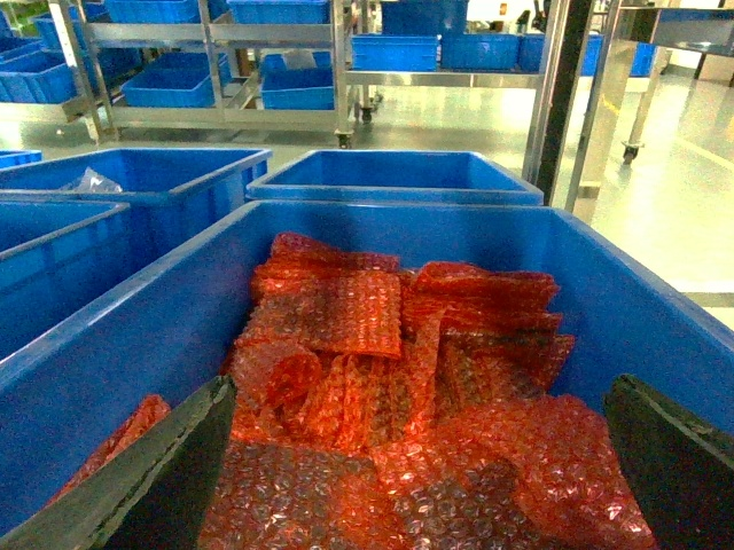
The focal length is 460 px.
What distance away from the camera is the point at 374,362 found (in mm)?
366

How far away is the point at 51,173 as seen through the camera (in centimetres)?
79.8

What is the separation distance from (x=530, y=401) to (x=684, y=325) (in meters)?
0.098

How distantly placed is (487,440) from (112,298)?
0.230 meters

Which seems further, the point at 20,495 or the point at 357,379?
the point at 357,379

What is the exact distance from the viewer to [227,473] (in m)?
0.227

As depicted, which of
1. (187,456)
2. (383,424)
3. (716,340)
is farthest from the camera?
(383,424)

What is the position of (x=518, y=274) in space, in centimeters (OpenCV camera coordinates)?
(14.1, -1.1, 44.6)

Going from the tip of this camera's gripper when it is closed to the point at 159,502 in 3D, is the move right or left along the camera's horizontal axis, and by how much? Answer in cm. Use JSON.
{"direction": "left", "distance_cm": 4.2}

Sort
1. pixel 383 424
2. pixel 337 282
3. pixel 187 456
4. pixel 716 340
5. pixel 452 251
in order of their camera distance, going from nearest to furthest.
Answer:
pixel 187 456 → pixel 716 340 → pixel 383 424 → pixel 337 282 → pixel 452 251

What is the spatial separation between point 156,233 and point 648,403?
0.588 m

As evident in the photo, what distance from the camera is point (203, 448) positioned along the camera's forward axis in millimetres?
83

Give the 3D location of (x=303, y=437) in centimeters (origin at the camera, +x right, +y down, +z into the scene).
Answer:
(-4.2, 9.1, 27.4)

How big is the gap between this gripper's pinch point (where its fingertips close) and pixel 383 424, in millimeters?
208

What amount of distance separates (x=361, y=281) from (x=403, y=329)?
0.065 meters

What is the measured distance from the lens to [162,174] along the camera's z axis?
98.9 cm

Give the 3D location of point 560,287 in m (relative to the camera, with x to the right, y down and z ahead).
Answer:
(0.183, 0.002, 0.450)

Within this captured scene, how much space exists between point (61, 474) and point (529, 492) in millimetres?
227

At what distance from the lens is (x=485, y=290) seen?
43.7cm

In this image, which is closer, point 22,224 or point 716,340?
point 716,340

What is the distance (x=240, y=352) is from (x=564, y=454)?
9.91 inches

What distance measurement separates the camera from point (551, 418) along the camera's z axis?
26.4 centimetres

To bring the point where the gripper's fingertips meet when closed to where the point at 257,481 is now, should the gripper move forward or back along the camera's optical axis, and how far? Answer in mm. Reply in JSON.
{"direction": "forward", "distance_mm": 124}

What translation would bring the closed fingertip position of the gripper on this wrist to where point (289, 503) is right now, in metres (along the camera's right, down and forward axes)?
(-0.048, 0.079, 0.113)

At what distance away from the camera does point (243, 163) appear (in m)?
0.807

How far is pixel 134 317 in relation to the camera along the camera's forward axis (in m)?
0.277

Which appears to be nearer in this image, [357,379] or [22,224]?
[357,379]
